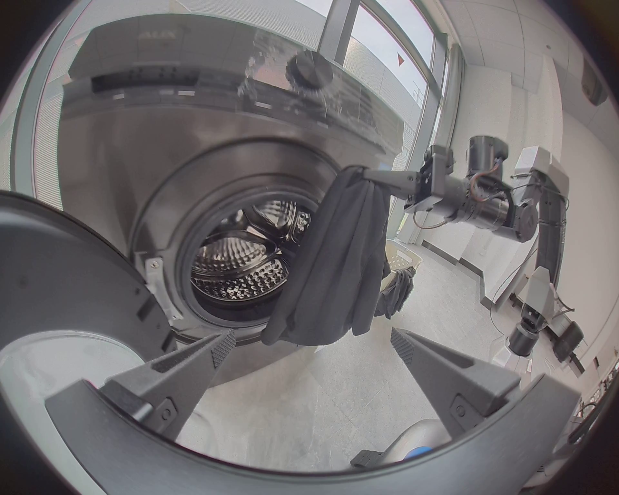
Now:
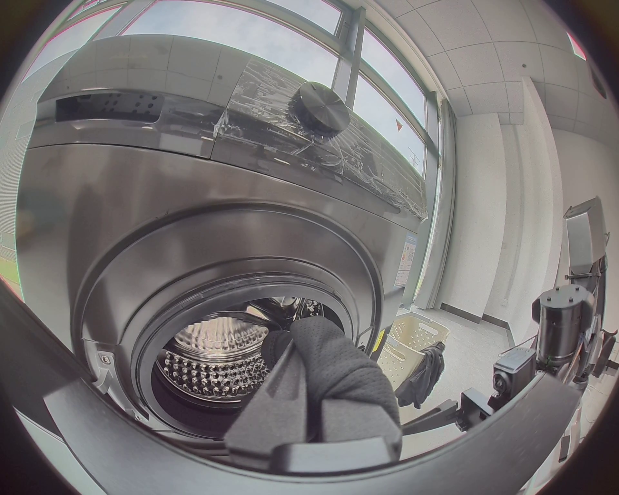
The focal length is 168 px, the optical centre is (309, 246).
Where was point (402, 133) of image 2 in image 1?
[404, 68]
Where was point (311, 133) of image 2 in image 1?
[302, 89]
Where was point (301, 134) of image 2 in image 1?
[295, 90]
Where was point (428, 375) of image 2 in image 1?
[397, 291]
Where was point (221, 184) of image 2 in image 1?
[243, 126]
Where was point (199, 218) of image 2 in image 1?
[230, 149]
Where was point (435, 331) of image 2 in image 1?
[410, 259]
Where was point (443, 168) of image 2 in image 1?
[443, 109]
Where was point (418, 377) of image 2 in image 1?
[389, 291]
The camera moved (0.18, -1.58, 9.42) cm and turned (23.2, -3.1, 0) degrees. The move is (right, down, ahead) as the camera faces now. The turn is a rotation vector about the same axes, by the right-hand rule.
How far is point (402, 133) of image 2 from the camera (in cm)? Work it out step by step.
Match in image 1: (404, 68)
Lens distortion: too large to triangulate
Depth by eye ~ 120.6 cm
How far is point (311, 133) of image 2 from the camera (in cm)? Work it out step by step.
Match in image 1: (302, 89)
Lens distortion: too large to triangulate
Depth by eye ~ 13.5 cm
